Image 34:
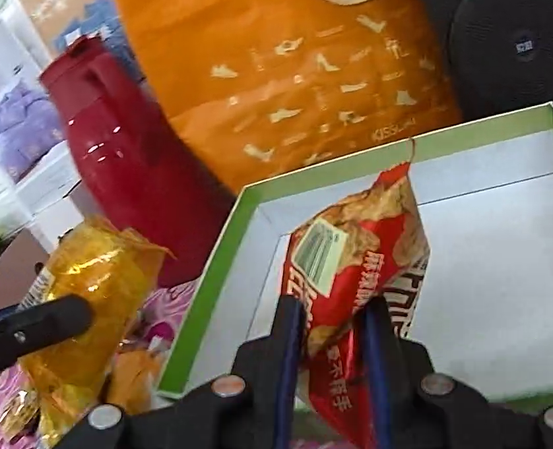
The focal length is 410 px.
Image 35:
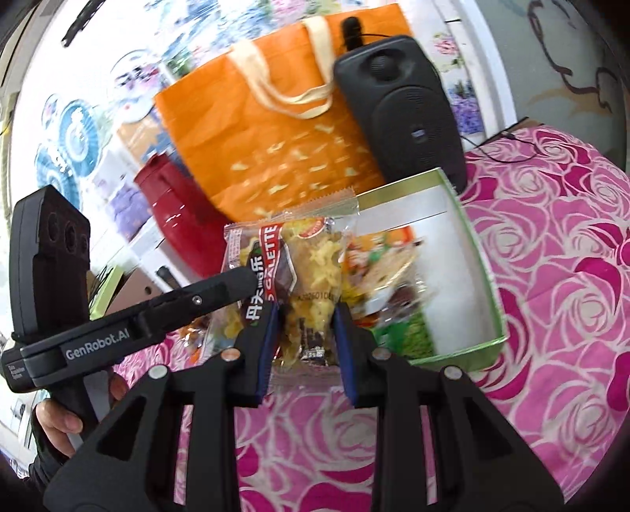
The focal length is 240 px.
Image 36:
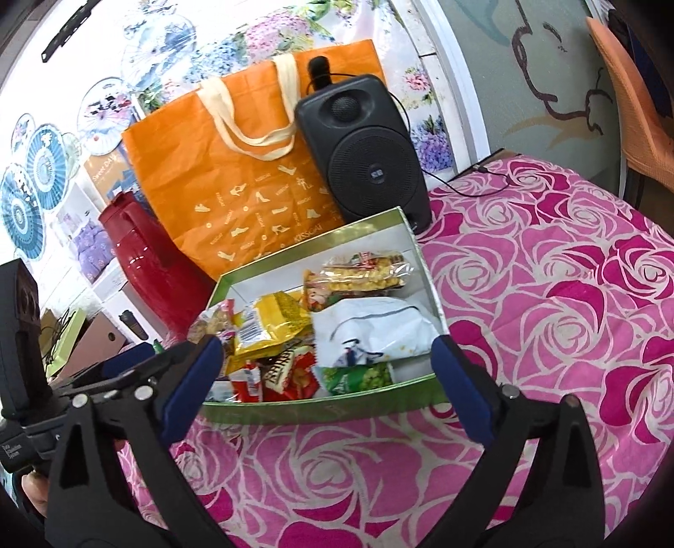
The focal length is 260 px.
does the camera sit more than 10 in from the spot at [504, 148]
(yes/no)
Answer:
Yes.
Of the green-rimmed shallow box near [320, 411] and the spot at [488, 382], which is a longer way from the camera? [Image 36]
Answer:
The green-rimmed shallow box near [320, 411].
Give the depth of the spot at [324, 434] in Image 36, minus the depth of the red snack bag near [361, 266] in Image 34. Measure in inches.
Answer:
4.0 in.
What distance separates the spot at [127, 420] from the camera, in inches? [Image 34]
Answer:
2.8 in.
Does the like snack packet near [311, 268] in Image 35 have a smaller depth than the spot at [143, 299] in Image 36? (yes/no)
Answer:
Yes.
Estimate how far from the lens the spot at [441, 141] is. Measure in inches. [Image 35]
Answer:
9.4 in.
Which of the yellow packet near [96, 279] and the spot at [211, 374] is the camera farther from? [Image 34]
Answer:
The spot at [211, 374].
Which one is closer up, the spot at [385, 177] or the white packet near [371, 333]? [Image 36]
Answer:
The white packet near [371, 333].
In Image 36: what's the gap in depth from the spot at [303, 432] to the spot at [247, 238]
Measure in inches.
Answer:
7.0 in.
